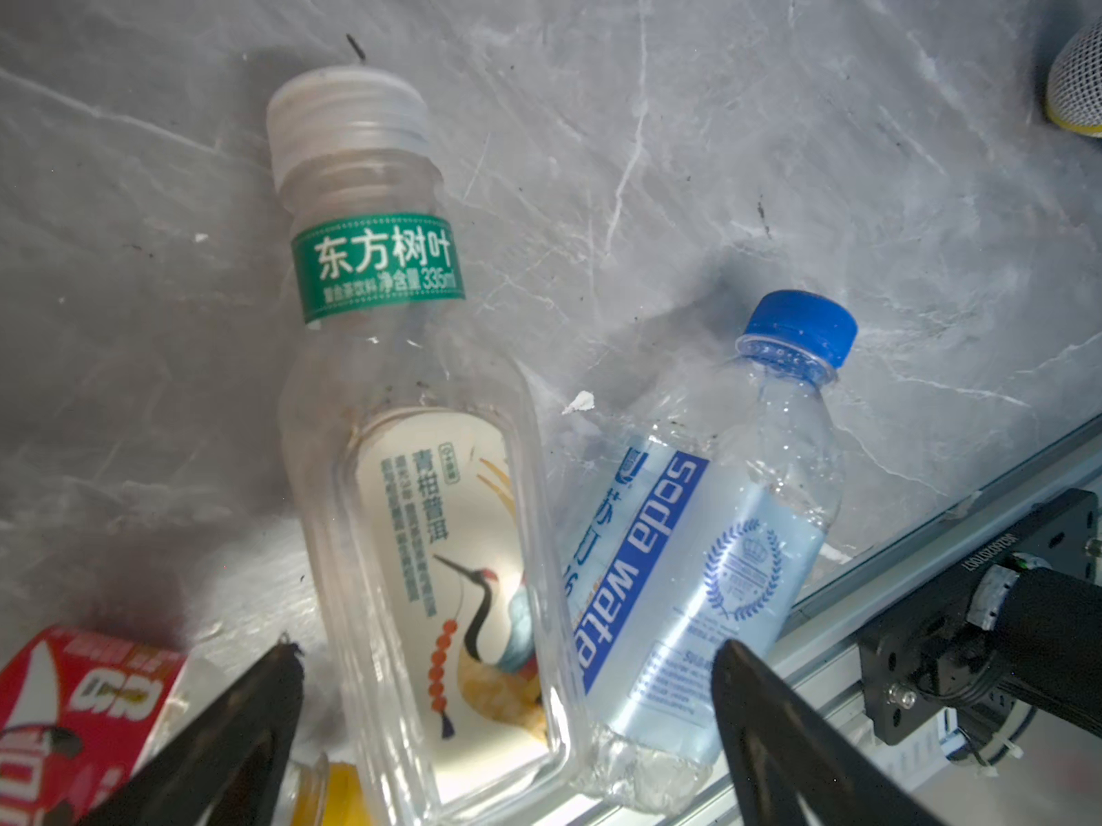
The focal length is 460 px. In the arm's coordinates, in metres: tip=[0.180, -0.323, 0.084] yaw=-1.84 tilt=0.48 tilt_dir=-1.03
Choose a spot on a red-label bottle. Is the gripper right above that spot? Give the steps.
Red-label bottle: pixel (44, 714)
Where the gripper would land: (495, 654)
Gap right in the picture ≈ -0.087 m
Gap up in the picture ≈ -0.006 m
Picture right, in the arm's axes = (cos(yaw), sin(yaw)) = (cos(-1.84), sin(-1.84)) = (-0.266, -0.964)
Picture up, in the arm's axes = (-sin(yaw), cos(yaw)) = (0.964, -0.266)
Move = gap right × picture right + gap up × picture up = -0.087 × (-0.266, -0.964) + (-0.006) × (0.964, -0.266) = (0.017, 0.085) m
New position = tip + move = (0.180, -0.323) + (0.017, 0.085) = (0.197, -0.238) m
Length of the move = √(0.017² + 0.085²) = 0.087 m
Lined up (within 0.02 m)? 0.087 ≥ 0.02, so no
